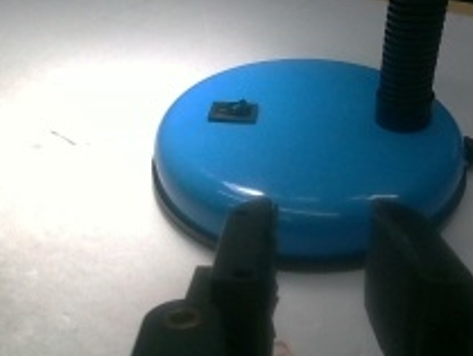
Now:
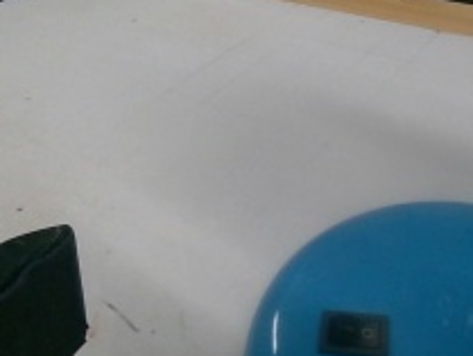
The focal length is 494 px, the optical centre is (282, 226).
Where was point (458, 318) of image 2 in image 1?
[305, 106]
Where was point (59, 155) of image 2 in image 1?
[7, 53]
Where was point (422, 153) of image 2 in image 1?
[303, 55]
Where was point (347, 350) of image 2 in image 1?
[228, 119]
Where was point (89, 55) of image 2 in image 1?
out of view
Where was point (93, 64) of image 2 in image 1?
[36, 1]
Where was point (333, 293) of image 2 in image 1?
[222, 96]
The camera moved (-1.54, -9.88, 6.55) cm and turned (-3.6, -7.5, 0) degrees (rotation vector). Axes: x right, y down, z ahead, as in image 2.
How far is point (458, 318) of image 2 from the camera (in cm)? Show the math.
Match in image 1: (305, 106)
Lens distortion: small
With the camera's turn undone = (305, 106) rotated by (3.6, 7.5, 0) degrees = (372, 70)
Shift in y = 70 - 318 = -248 px
Pixels from centre = 70 - 226 = -156 px
Depth = (focal length * move down - pixels from centre * move ahead) / shift = (494 * (-9.88) - (-156) * 6.55) / (-248) = (-4880.72 - (-1021.8)) / (-248) = -3858.92 / (-248) = 15.6 cm
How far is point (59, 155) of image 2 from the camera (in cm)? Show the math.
Match in image 1: (7, 53)
Lens distortion: small
With the camera's turn undone = (7, 53) rotated by (3.6, 7.5, 0) degrees = (81, 29)
Shift in y = 29 - 155 = -126 px
Pixels from centre = 29 - 226 = -197 px
Depth = (focal length * move down - pixels from centre * move ahead) / shift = (494 * (-9.88) - (-197) * 6.55) / (-126) = (-4880.72 - (-1290.35)) / (-126) = -3590.37 / (-126) = 28.5 cm
